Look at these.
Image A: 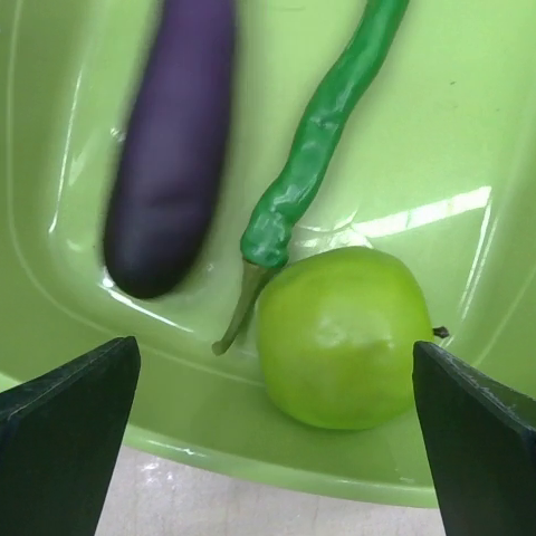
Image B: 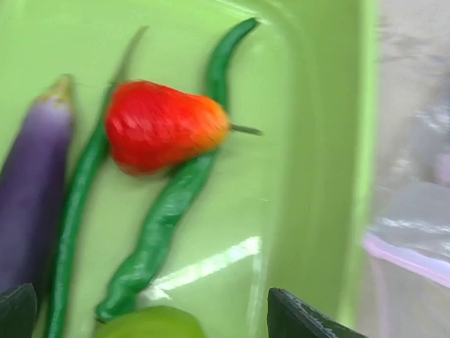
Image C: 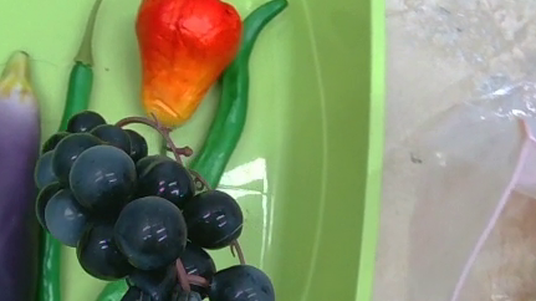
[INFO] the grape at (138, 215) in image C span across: 0.7 inches
